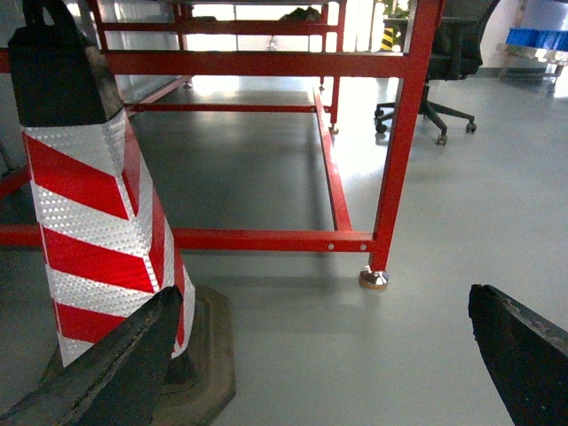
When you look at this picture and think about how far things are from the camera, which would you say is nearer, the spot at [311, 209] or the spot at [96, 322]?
The spot at [96, 322]
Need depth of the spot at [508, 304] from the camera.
9.0 cm
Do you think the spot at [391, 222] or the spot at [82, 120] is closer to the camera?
The spot at [82, 120]
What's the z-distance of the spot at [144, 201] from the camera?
53.1 cm
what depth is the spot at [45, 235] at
51.0 cm
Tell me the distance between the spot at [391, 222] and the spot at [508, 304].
80.1 cm
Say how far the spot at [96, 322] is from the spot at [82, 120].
32.2 cm
